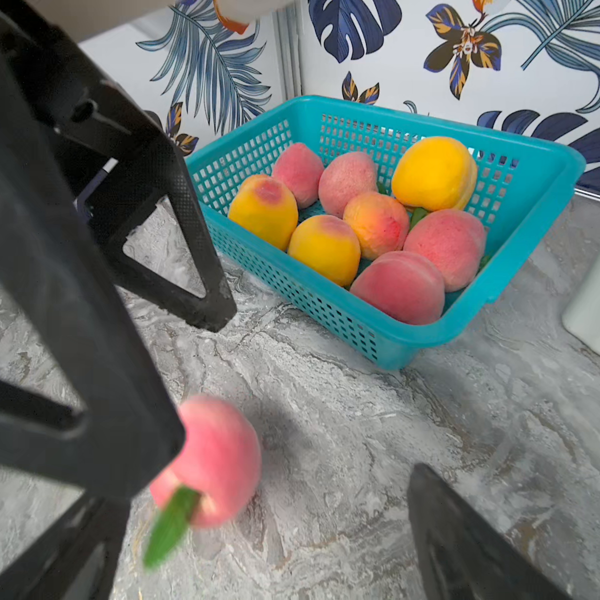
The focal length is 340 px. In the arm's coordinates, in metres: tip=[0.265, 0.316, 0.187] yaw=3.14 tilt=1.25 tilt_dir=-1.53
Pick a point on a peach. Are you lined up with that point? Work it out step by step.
Peach: at (216, 463)
Going straight down, the gripper lands at: (309, 581)
Offset right in the image ~ -0.047 m
Offset up in the image ~ 0.043 m
Image right, in the arm's axes = (cos(yaw), sin(yaw)) = (cos(3.14), sin(3.14)) = (-1.000, 0.002)
Image up, in the arm's axes = (-sin(yaw), cos(yaw)) = (-0.002, -1.000)
Move = offset right * image right + offset up * image up = -0.047 * (-1.000, 0.002) + 0.043 * (-0.002, -1.000) = (0.047, -0.043) m
New position = tip + move = (0.265, 0.316) + (0.047, -0.043) = (0.312, 0.273) m
Distance to move = sqrt(0.047**2 + (-0.043)**2) = 0.064 m
Lined up (within 0.02 m)? 0.064 >= 0.02, so no
